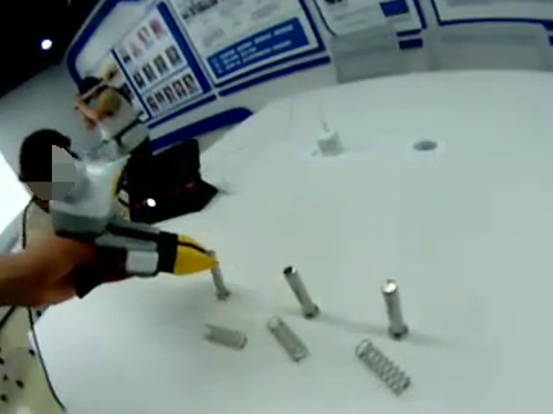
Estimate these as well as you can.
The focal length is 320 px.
Which lies at the greater depth: the spot at column 164, row 399 or the spot at column 315, row 5? Answer in JSON.
=> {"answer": "spot at column 315, row 5"}
How far is the spot at column 306, row 78 from where the picture was taken? Report lengths in centimetres. A rough figure will do. Answer in JSON.
=> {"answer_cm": 237}
Depth of the pins near column 300, row 289 from the viewer? Report lengths in centimetres. A rough figure will do. Answer in JSON.
=> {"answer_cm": 27}
I'd like the distance from the camera to the spot at column 300, row 9. Report lengths in centimetres. A rough figure will do. Answer in JSON.
=> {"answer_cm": 200}
What's the length of the vector from the pins near column 300, row 289 to the spot at column 315, row 5? Report lengths in centimetres. A rough figure will do. Answer in JSON.
=> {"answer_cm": 225}
Depth of the spot at column 29, row 219 from the viewer? Report lengths in centimetres. A rough figure will do. Answer in JSON.
=> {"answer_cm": 81}
Let me know the depth of the spot at column 98, row 323. Report lengths in centimetres. A rough figure will do. Answer in JSON.
=> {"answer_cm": 43}
Determine the distance from the spot at column 31, row 413 to the spot at column 98, row 323. Report lengths in centimetres. A rough figure will do. Answer in JSON.
=> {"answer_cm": 202}
